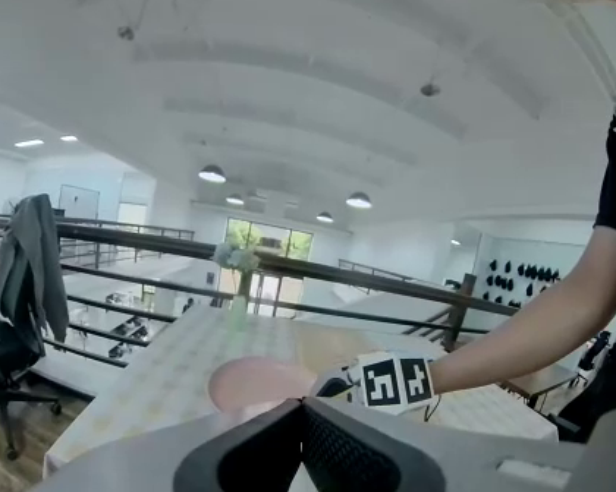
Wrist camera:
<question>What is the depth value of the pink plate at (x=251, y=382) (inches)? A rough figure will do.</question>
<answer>The depth is 17 inches.</answer>
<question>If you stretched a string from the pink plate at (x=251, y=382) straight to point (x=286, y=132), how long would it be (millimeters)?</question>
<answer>About 4589 millimeters, straight-line.</answer>
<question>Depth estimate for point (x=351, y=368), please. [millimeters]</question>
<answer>The depth is 280 millimeters.</answer>
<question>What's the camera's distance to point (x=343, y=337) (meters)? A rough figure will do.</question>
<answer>Somewhere near 0.88 meters.</answer>
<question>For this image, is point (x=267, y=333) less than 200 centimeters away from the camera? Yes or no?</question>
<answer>Yes</answer>
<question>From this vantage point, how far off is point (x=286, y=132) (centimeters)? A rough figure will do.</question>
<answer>Depth: 424 centimeters.</answer>
